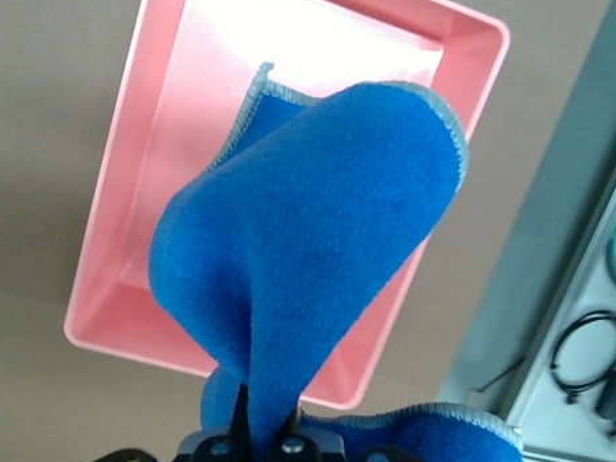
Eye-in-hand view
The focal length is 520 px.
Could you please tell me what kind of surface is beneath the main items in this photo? A plain, greyish-beige surface
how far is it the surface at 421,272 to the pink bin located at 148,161 ~27.9cm
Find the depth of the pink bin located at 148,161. ~45.1cm
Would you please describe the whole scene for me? A gripper at the bottom of the view is holding a bright blue cloth with light blue stitched edges. Behind the cloth is a shallow, rectangular pink bin on a plain greyish-beige surface. On the right, there is a grey-green strip and a pale area with a loop of black cable.
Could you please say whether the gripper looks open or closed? The gripper appears to be closed on the cloth it is holding.
